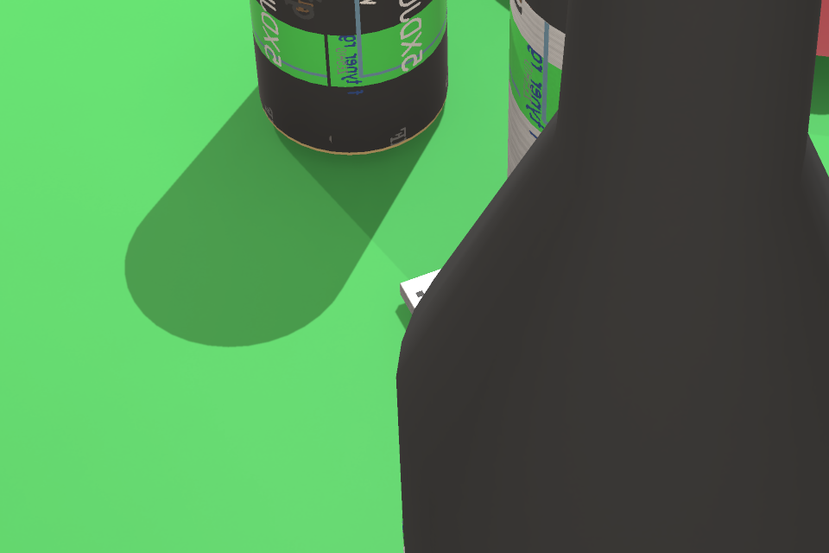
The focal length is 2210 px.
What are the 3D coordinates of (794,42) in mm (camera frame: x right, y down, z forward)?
(44, -27, 257)

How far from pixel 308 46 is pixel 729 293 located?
1.023ft

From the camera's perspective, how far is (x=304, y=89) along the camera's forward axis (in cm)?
58.9

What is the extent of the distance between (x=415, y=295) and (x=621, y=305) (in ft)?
0.95

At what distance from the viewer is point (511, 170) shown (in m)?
0.53

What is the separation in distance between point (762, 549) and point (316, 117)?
318 millimetres

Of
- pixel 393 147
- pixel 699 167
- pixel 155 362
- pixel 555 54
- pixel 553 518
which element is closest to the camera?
pixel 699 167

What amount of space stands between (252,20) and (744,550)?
1.078 ft

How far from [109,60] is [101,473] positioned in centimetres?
14.6

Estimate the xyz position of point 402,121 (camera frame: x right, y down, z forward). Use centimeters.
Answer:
(-0.3, -4.2, 60.0)

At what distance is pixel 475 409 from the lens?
300 mm

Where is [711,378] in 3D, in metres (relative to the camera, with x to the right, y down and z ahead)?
(0.038, 0.013, 0.283)

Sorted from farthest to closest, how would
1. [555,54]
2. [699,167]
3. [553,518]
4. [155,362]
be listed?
[155,362] > [555,54] > [553,518] > [699,167]

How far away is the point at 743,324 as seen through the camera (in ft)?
0.92

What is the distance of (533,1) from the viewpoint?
476mm

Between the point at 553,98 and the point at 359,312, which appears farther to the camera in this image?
the point at 359,312

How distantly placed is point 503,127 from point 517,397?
0.33 m

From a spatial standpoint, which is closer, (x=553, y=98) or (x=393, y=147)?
(x=553, y=98)

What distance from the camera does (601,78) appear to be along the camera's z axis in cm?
26.2

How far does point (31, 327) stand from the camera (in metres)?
0.57

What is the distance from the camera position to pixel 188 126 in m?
0.62

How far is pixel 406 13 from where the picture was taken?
1.876 feet
